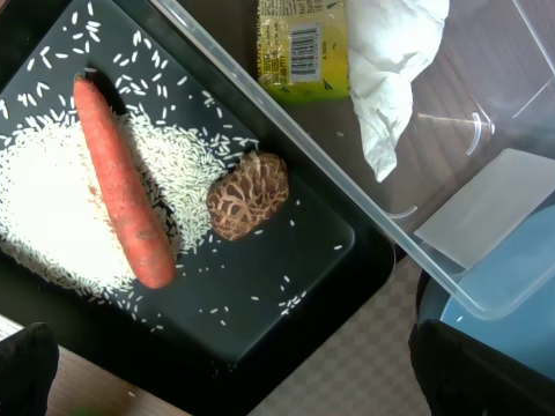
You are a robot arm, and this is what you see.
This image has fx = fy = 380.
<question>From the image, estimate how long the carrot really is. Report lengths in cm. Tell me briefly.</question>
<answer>Roughly 13.3 centimeters at its longest.</answer>
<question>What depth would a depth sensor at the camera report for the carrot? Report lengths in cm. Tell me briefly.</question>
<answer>I'd say 22.2 centimeters.</answer>
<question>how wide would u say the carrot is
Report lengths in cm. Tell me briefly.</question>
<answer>Approximately 2.4 centimeters.</answer>
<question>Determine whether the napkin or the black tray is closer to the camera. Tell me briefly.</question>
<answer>The nearer one is the napkin.</answer>
